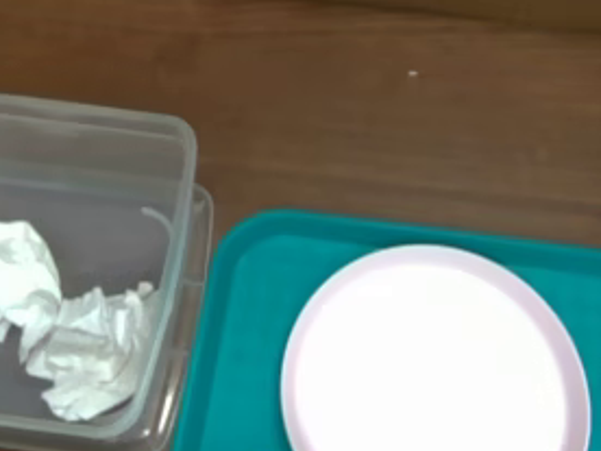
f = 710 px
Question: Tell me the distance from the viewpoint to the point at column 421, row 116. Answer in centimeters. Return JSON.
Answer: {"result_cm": 54.9}

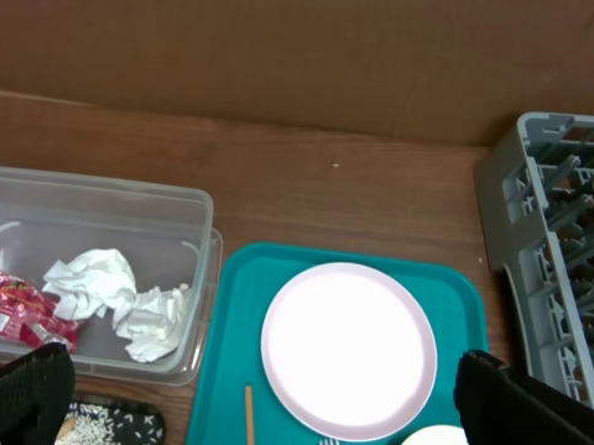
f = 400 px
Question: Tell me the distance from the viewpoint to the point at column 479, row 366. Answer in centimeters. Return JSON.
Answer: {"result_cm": 9.0}

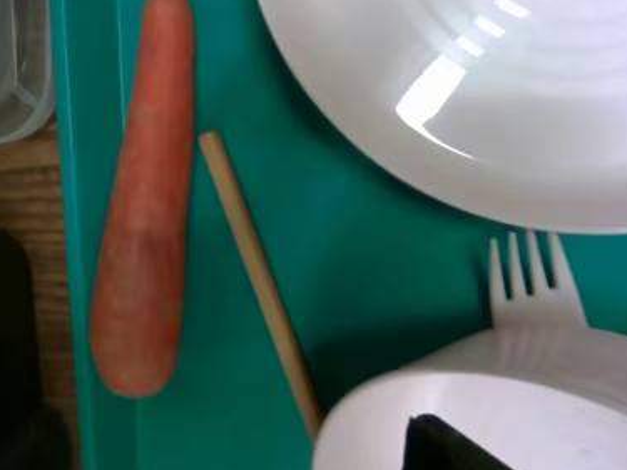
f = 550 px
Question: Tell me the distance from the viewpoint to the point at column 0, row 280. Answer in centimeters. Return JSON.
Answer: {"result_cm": 16.5}

